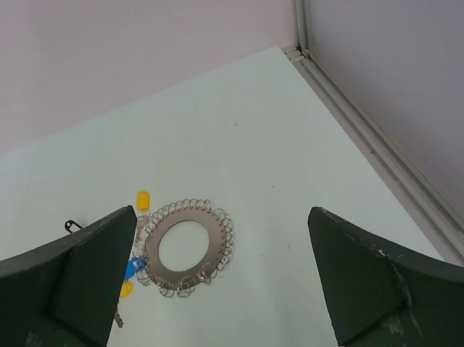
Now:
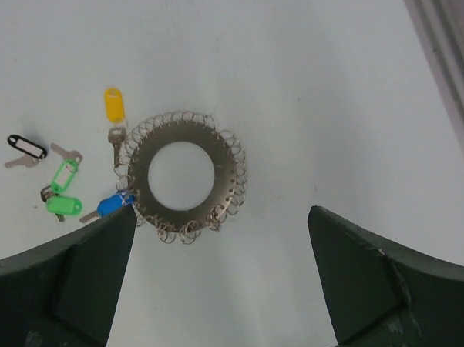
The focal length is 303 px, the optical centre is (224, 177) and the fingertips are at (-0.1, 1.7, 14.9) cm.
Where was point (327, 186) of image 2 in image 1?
[298, 243]
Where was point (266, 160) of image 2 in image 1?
[249, 228]
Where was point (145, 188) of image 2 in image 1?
[155, 257]
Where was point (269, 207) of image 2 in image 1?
[251, 263]
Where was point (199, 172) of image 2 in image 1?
[197, 242]
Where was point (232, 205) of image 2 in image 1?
[221, 263]
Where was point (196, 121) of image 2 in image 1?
[198, 205]
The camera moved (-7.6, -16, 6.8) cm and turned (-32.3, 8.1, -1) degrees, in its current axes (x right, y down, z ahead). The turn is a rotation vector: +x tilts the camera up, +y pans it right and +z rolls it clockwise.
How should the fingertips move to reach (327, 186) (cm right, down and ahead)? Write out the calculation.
In image 1: (298, 243)
Lens distortion: small
Without the rotation = (298, 243) rotated by (32.3, -8.1, 1) degrees = (255, 68)
Disparity in y = 68 − 186 = -118 px
Pixels from centre = 68 − 177 = -109 px
Depth = (focal length × move down − pixels from centre × move ahead) / disparity = (303 × (-16) − (-109) × 6.8) / (-118) = (-4848 − (-741.2)) / (-118) = -4106.8 / (-118) = 34.8 cm
Right of the camera = (x − centre x) × depth / focal length = (327 − 224) × 34.8 / 303 = 11.8 cm
Down from the camera = (y − centre y) × depth / focal length = (186 − 177) × 34.8 / 303 = 1.0 cm
Offset = (right, down, depth) − fingertips = (11.8, 1.0, 34.8) − (-0.1, 1.7, 14.9) = (11.9, -0.7, 19.9) cm
Between the fingers? no
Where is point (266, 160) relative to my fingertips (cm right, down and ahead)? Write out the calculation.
In image 1: (249, 228)
Lens distortion: small
Without the rotation = (249, 228) rotated by (32.3, -8.1, 1) degrees = (206, 50)
Disparity in y = 50 − 160 = -110 px
Pixels from centre = 50 − 177 = -127 px
Depth = (focal length × move down − pixels from centre × move ahead) / disparity = (303 × (-16) − (-127) × 6.8) / (-110) = (-4848 − (-863.6)) / (-110) = -3984.4 / (-110) = 36.2 cm
Right of the camera = (x − centre x) × depth / focal length = (266 − 224) × 36.2 / 303 = 5.0 cm
Down from the camera = (y − centre y) × depth / focal length = (160 − 177) × 36.2 / 303 = -2.0 cm
Offset = (right, down, depth) − fingertips = (5.0, -2.0, 36.2) − (-0.1, 1.7, 14.9) = (5.1, -3.7, 21.3) cm
Between the fingers? no
